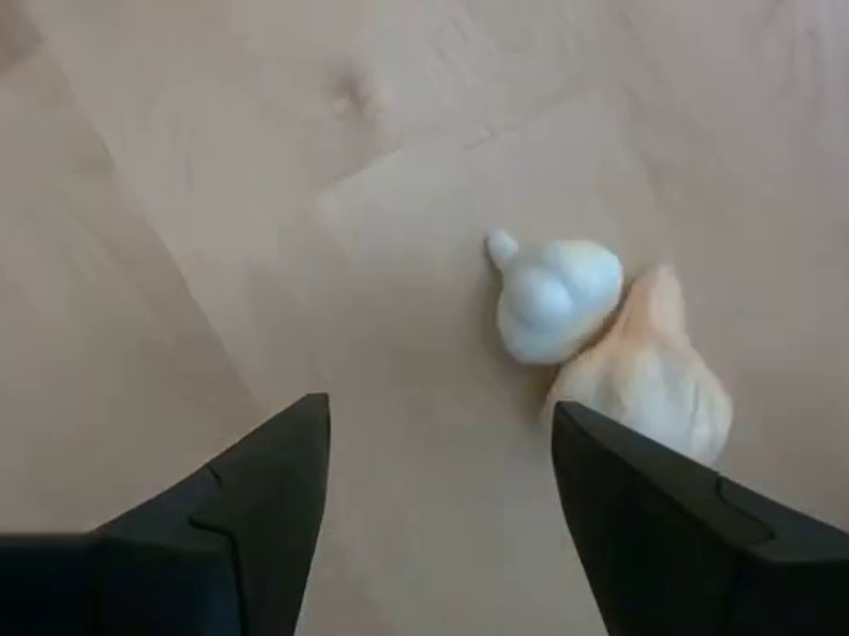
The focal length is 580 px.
- To spot the white garlic bulb seen at (x=554, y=297) near the end of an edge-to-edge sweep of the photo, should the sweep begin at the right or left edge?
(A) right (B) left
- (B)
- Turning the camera which way, left or right, would fail to move the white garlic bulb seen at (x=554, y=297) toward the centre of the frame?
(A) right (B) left
- (B)
